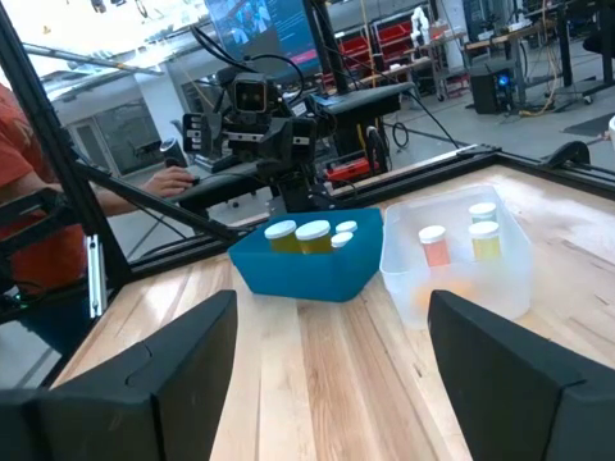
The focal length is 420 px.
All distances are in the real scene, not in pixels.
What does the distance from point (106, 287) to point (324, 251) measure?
0.49m

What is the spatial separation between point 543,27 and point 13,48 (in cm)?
486.9

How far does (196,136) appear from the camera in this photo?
57.8 centimetres

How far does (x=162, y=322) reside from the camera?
60.8cm

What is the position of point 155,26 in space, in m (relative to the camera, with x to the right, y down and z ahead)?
(-1.601, -2.152, 4.296)

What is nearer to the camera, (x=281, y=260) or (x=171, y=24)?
(x=281, y=260)

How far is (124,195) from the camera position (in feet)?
2.67

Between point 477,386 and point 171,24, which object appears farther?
point 171,24

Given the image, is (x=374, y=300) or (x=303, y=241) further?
(x=303, y=241)

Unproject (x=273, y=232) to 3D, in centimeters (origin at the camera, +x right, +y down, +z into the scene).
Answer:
(-4.8, 0.3, 58.2)

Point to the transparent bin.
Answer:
(460, 275)

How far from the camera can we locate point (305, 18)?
1111 millimetres

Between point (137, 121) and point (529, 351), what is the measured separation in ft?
16.06

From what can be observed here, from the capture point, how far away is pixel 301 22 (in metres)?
1.14

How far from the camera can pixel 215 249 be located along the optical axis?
32.52 inches

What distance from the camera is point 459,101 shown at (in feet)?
16.76

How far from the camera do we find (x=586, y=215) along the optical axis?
50.2 centimetres

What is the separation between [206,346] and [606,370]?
0.07 m
